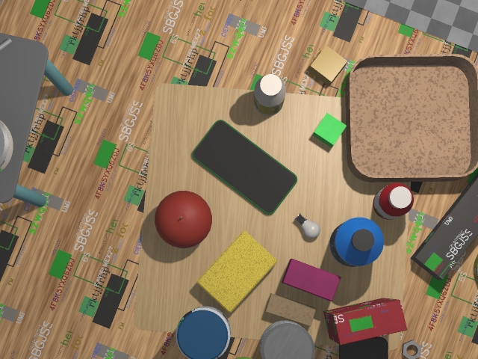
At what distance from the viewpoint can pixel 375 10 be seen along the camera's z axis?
239.5cm

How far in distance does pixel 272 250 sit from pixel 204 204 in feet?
0.432

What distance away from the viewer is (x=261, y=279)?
1509 millimetres

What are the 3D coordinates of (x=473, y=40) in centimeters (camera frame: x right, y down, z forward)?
(54.0, -32.0, 238.7)

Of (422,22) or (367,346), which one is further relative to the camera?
(422,22)

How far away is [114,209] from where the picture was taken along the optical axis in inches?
61.08

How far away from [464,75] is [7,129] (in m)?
0.686

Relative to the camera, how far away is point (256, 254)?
1.511 metres

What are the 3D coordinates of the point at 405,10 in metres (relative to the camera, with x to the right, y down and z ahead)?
(0.385, -0.388, 2.395)

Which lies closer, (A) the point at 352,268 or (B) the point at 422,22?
(A) the point at 352,268

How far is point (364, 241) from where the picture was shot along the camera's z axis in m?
1.400

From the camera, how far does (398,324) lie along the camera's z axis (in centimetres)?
136.5

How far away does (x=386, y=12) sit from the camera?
2394 mm

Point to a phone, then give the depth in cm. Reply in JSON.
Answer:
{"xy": [244, 167], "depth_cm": 154.8}

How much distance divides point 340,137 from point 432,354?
1.144 feet

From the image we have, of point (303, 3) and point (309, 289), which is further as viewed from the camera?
point (303, 3)

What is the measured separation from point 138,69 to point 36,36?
16.3cm

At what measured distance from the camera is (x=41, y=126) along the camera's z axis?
1.564 meters
